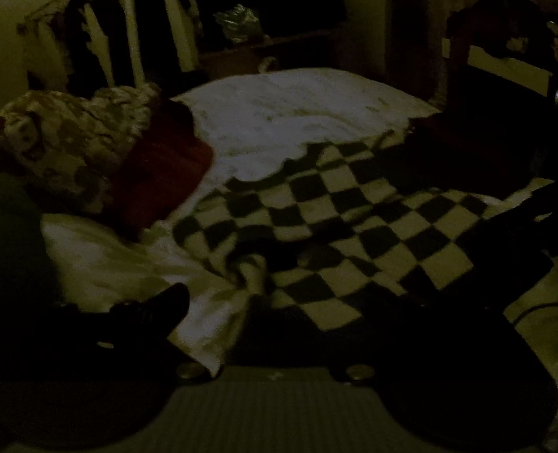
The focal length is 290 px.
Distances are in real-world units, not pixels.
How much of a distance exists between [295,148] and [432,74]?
1828mm

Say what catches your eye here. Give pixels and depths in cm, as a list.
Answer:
- checkered cloth (334,235): 41.0 cm
- dark red cushion (162,165): 56.2 cm
- floral pillow (72,138): 38.5 cm
- pale bedsheet (271,122): 76.0 cm

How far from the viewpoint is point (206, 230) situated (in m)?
0.43

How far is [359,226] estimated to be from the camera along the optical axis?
0.41 metres

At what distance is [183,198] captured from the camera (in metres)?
0.58

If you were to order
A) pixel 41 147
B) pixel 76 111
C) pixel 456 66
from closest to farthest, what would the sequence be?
pixel 41 147, pixel 76 111, pixel 456 66

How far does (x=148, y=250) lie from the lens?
0.49 meters

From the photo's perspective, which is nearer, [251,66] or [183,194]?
[183,194]

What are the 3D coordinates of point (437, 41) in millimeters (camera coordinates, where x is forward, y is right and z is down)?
(1505, 1119, -1277)

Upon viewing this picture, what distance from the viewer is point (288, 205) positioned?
17.62 inches

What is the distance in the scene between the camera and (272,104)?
838mm

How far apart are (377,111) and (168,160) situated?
0.52 meters

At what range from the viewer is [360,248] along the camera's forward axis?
1.234 feet

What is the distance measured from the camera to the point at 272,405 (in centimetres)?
5.1

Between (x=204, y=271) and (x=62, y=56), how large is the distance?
80.57 inches

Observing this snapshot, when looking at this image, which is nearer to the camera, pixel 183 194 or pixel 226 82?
pixel 183 194

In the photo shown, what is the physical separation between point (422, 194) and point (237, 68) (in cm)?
175.2

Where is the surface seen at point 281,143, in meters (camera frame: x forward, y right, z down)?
(0.657, 0.007, -0.193)
